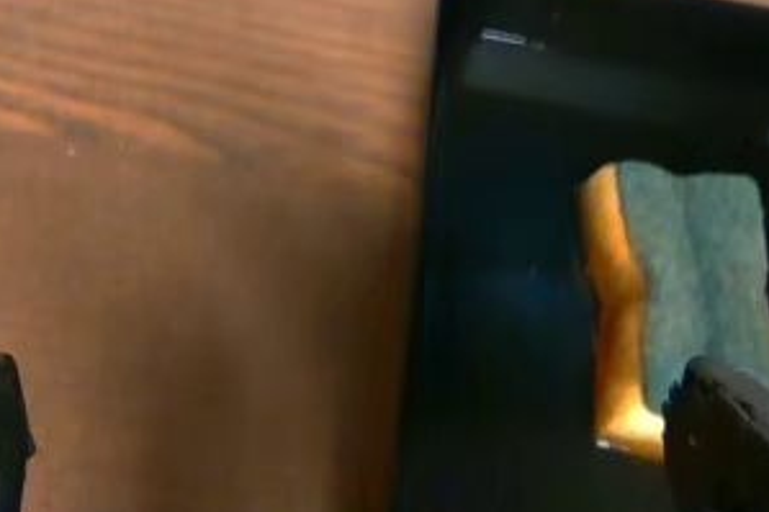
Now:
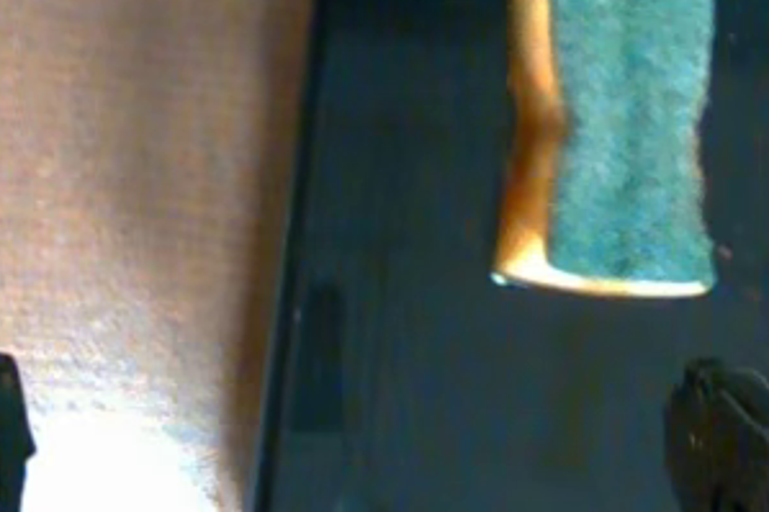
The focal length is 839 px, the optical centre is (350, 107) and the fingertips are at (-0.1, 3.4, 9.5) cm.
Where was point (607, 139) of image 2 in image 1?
[685, 300]
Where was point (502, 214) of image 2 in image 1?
[598, 386]
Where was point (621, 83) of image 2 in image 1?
[690, 256]
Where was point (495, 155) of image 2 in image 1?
[585, 337]
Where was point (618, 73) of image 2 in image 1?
[686, 247]
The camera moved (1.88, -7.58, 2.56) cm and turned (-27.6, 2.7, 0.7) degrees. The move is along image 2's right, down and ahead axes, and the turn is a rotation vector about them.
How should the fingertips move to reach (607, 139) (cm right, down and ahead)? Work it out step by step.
In image 1: (685, 300)
Lens distortion: small
Without the rotation = (685, 300) rotated by (27.6, -2.7, -0.7) degrees = (642, -116)
Parallax in y = -116 - 139 = -255 px
Pixels from centre = -116 - 107 = -223 px
Depth = (focal length * move down - pixels from centre * move ahead) / parallax = (839 * (-7.58) - (-223) * 2.56) / (-255) = (-6359.62 - (-570.88)) / (-255) = -5788.74 / (-255) = 22.7 cm
Right of the camera = (x - centre x) * depth / focal length = (607 - 350) * 22.7 / 839 = 7.0 cm
Down from the camera = (y - centre y) * depth / focal length = (139 - 107) * 22.7 / 839 = 0.9 cm
Offset = (right, down, depth) - fingertips = (7.0, 0.9, 22.7) - (-0.1, 3.4, 9.5) = (7.1, -2.5, 13.2) cm
Would the fingertips close on that exact spot? no
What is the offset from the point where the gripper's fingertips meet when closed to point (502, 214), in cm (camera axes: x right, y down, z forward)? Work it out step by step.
In image 1: (598, 386)
Lens distortion: small
Without the rotation = (598, 386) rotated by (27.6, -2.7, -0.7) degrees = (547, -33)
Parallax in y = -33 - 214 = -247 px
Pixels from centre = -33 - 107 = -140 px
Depth = (focal length * move down - pixels from centre * move ahead) / parallax = (839 * (-7.58) - (-140) * 2.56) / (-247) = (-6359.62 - (-358.4)) / (-247) = -6001.22 / (-247) = 24.3 cm
Right of the camera = (x - centre x) * depth / focal length = (502 - 350) * 24.3 / 839 = 4.4 cm
Down from the camera = (y - centre y) * depth / focal length = (214 - 107) * 24.3 / 839 = 3.1 cm
Offset = (right, down, depth) - fingertips = (4.4, 3.1, 24.3) - (-0.1, 3.4, 9.5) = (4.5, -0.3, 14.8) cm
Would the fingertips close on that exact spot? no
